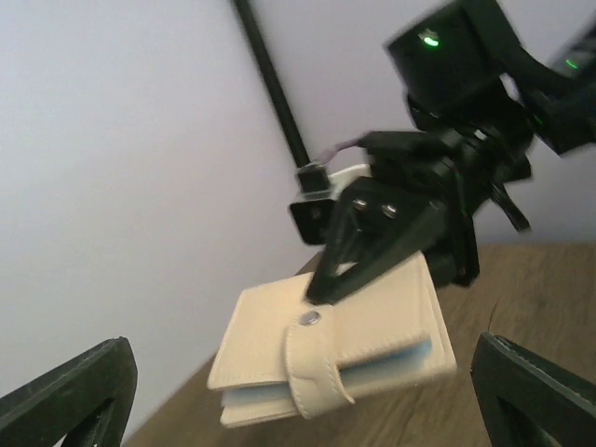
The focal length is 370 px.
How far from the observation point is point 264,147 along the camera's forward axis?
83.2 centimetres

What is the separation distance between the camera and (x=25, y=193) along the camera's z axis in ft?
1.623

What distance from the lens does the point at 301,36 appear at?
2.473ft

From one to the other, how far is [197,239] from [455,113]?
0.549 m

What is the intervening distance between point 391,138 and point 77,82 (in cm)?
54.9

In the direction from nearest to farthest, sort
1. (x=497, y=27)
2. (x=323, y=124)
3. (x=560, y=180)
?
(x=497, y=27)
(x=560, y=180)
(x=323, y=124)

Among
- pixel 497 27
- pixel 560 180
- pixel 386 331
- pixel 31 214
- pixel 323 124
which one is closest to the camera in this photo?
pixel 386 331

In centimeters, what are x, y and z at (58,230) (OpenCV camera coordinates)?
(-35.1, 0.5, 52.1)

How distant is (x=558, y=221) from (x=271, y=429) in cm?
57.8

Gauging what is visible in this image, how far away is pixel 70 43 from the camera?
547 millimetres

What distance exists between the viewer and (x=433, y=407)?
40.9 cm

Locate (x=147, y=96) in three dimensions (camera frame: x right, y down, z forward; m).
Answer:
(-0.269, -0.228, 0.633)

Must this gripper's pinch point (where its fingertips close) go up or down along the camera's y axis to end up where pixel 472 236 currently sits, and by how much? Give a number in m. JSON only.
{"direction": "up", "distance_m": 0.029}

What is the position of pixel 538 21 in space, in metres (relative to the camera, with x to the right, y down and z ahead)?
(0.345, -0.298, 0.526)

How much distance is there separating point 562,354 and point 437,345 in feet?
1.255

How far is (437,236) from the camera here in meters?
0.186

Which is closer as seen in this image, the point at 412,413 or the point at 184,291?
the point at 412,413

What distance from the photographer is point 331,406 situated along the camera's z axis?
14.1cm

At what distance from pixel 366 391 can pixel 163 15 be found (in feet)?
2.442

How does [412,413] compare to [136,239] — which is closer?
[412,413]

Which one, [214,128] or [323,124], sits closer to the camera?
[214,128]

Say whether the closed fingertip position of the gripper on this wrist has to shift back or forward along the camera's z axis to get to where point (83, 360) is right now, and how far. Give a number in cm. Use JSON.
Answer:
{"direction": "back", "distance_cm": 1.8}

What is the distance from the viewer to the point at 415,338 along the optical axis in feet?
0.433

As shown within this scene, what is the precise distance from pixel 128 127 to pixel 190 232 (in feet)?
0.684

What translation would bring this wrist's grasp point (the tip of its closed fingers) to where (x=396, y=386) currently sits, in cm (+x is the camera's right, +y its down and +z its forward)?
(3.4, 2.4, 3.9)

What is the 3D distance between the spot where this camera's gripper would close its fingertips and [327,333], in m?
0.060

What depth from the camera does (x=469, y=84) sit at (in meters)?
0.226
